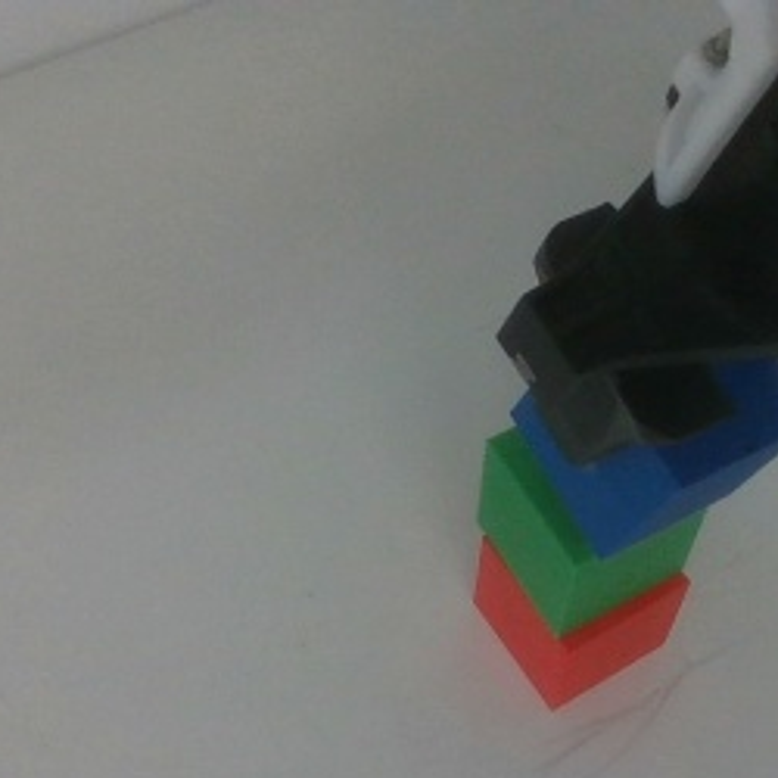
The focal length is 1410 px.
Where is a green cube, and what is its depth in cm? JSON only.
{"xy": [577, 580], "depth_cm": 41.1}
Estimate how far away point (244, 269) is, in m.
0.584
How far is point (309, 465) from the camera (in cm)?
53.9
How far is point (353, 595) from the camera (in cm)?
51.3
